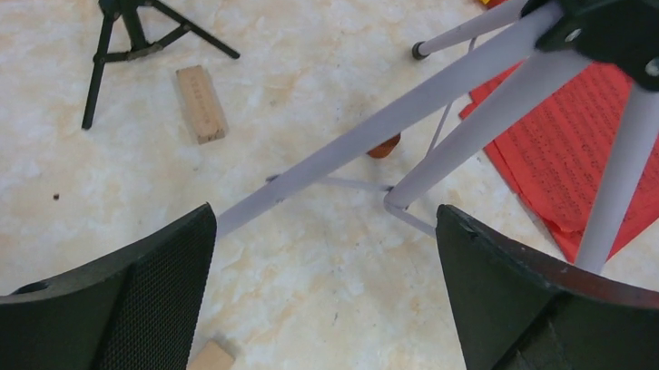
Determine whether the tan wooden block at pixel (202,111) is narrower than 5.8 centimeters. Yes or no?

yes

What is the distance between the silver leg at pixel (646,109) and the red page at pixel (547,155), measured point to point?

30.3 centimeters

